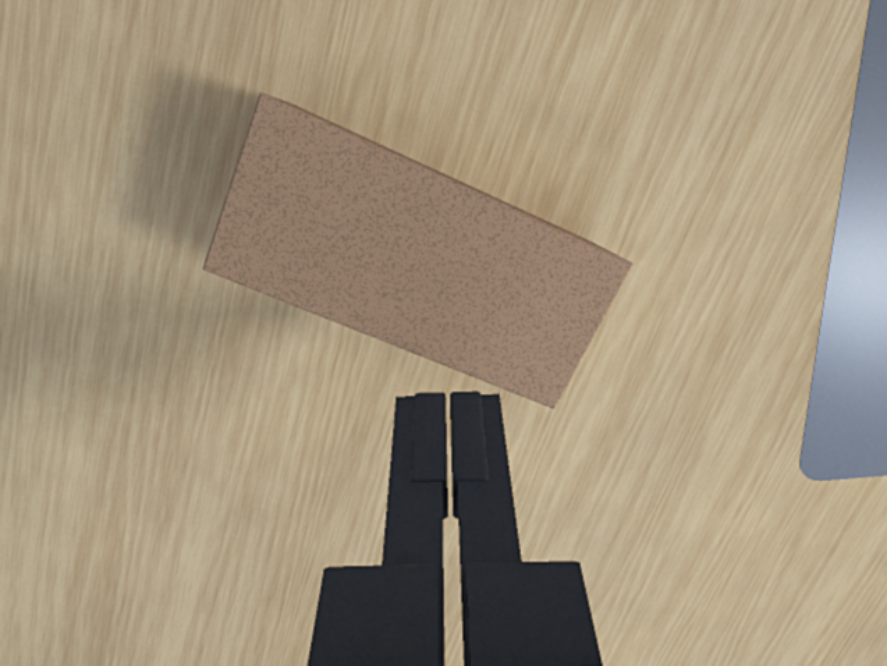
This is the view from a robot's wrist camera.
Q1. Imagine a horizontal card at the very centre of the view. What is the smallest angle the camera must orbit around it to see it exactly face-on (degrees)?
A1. 18

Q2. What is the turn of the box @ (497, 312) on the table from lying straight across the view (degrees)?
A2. 24

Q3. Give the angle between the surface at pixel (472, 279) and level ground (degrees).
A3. 0

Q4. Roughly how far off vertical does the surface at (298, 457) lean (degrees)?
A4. 90

